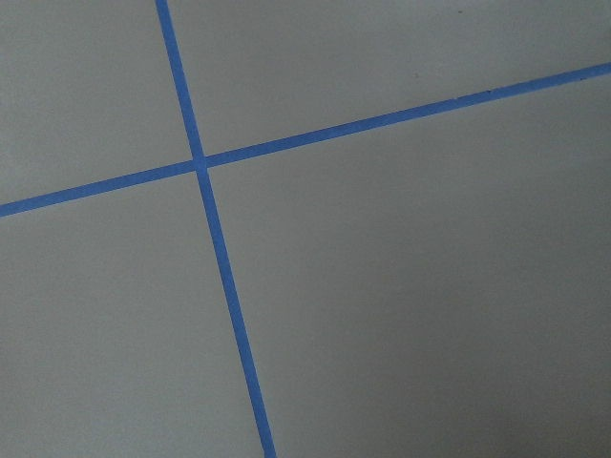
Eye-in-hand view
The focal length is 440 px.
What depth would a depth sensor at the camera report for the point at (268, 328)? Answer in cm. Answer in a sentence.
The point at (268, 328) appears at a camera distance of 39.0 cm.

What depth would a depth sensor at the camera report for the point at (100, 49)? Answer in cm. Answer in a sentence.
The point at (100, 49) appears at a camera distance of 38.8 cm.

What depth would a depth sensor at the camera report for the point at (335, 200)? Answer in cm. Answer in a sentence.
The point at (335, 200) appears at a camera distance of 39.4 cm.

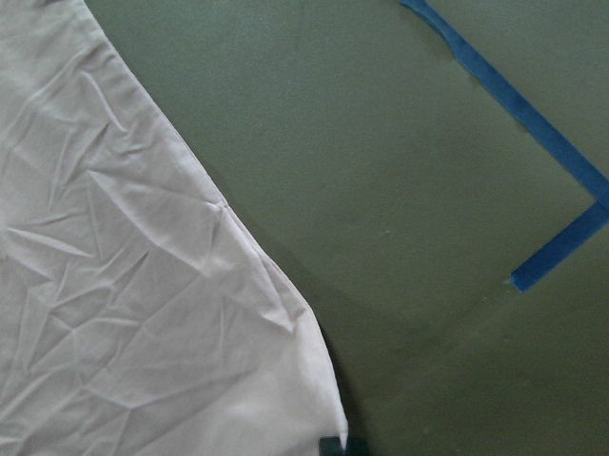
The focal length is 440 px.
What depth would a depth sensor at the camera report for the point at (514, 314)? Answer in cm. Answer in a sentence.
The point at (514, 314) appears at a camera distance of 20.0 cm.

What depth would a depth sensor at the camera report for the point at (560, 440)? Answer in cm. Answer in a sentence.
The point at (560, 440) appears at a camera distance of 19.0 cm.

What depth would a depth sensor at the camera report for the point at (249, 267)? Answer in cm. Answer in a sentence.
The point at (249, 267) appears at a camera distance of 21.7 cm.

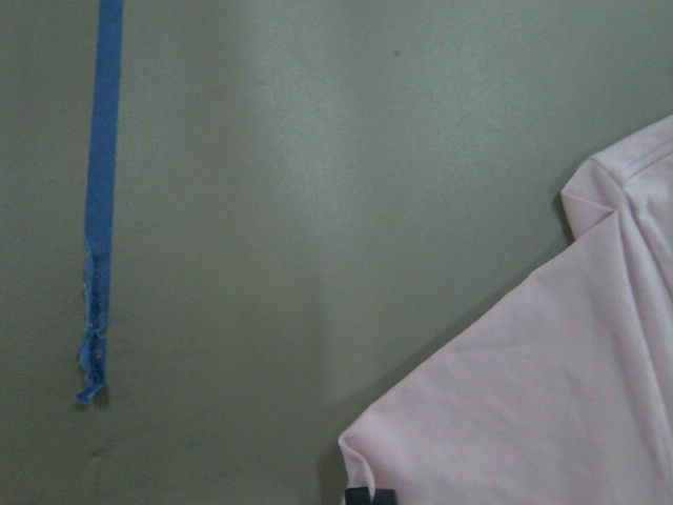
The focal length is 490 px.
What depth would a depth sensor at the camera report for the point at (512, 338)? Answer in cm. Answer in a sentence.
The point at (512, 338) appears at a camera distance of 19.4 cm.

What depth would a depth sensor at the camera report for the point at (321, 279)? Answer in cm. Answer in a sentence.
The point at (321, 279) appears at a camera distance of 19.1 cm.

What depth would a depth sensor at the camera report for the point at (466, 127)? Answer in cm. Answer in a sentence.
The point at (466, 127) appears at a camera distance of 21.4 cm.

